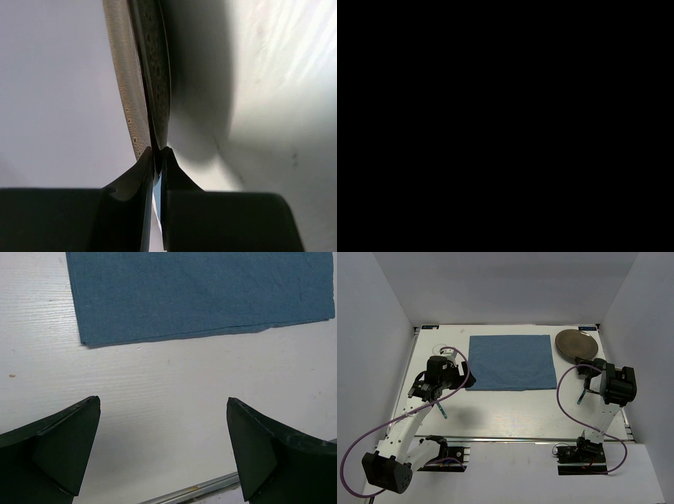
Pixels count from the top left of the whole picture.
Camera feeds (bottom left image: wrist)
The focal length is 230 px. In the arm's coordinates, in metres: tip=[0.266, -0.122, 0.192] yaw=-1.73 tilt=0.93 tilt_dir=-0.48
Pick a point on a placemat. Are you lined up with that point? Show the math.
Placemat: pixel (198, 280)
Where the gripper would land, going straight down: (115, 386)
Gap right in the image: about 0.118 m
Gap up in the image: about 0.158 m
Image right, in the arm's axes = (cos(yaw), sin(yaw)) = (cos(-1.73), sin(-1.73)) = (-0.159, -0.987)
Image up, in the arm's axes = (-sin(yaw), cos(yaw)) = (0.987, -0.159)
Move = gap right * image right + gap up * image up = 0.118 * (-0.159, -0.987) + 0.158 * (0.987, -0.159) = (0.137, -0.142) m
New position = tip + move = (0.266, -0.122) + (0.137, -0.142) = (0.403, -0.264) m
Length of the move = sqrt(0.137^2 + (-0.142)^2) = 0.197 m
Lined up (within 0.02 m)? 0.197 >= 0.02, so no
